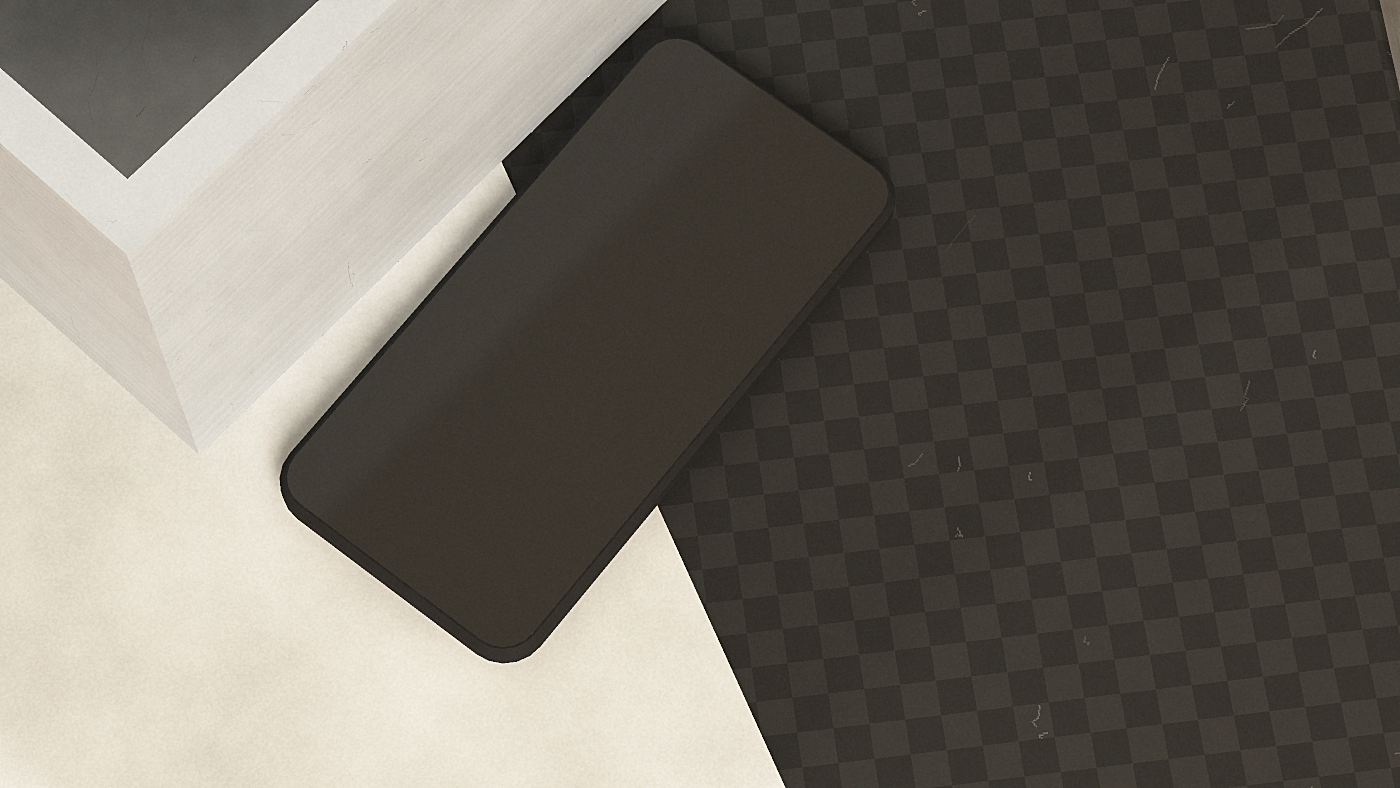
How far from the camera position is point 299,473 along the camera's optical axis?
82.9cm

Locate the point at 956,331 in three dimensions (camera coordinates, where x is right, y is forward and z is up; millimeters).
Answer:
(63, 853, 15)

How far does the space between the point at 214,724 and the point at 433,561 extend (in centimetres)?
6.4

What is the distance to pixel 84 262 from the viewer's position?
0.766m

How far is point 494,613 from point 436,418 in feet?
0.168

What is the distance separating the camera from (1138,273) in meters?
0.860

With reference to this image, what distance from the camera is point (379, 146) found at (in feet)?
2.619

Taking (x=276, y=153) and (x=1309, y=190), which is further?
(x=1309, y=190)

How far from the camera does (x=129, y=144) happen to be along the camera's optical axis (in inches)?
34.11

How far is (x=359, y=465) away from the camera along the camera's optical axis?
0.830 meters

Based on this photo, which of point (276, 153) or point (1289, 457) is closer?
point (276, 153)

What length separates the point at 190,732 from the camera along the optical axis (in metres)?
0.814

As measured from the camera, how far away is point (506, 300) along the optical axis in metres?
0.846

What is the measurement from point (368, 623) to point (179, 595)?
1.80 inches

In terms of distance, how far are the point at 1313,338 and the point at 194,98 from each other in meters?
0.285

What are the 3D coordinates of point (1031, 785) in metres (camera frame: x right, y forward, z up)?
(0.077, 0.811, -0.091)

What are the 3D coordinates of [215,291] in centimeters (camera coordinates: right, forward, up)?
(-10.9, 77.9, 2.3)

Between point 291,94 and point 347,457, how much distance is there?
0.119 meters

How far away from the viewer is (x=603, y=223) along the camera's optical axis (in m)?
0.854

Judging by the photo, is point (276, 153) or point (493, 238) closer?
point (276, 153)

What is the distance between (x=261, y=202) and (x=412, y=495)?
9.5cm
